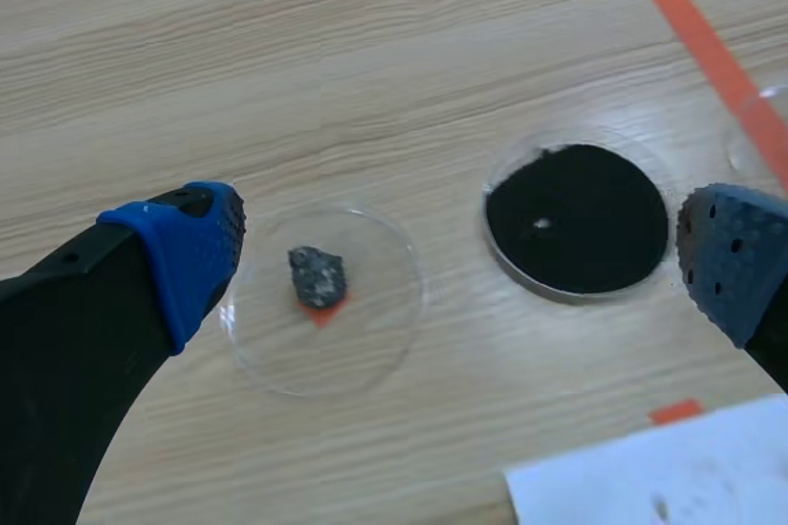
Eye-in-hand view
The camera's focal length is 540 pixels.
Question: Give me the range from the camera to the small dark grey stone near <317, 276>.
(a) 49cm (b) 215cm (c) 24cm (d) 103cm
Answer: (c) 24cm

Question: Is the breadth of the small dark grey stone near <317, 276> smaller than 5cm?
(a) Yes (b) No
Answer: (a) Yes

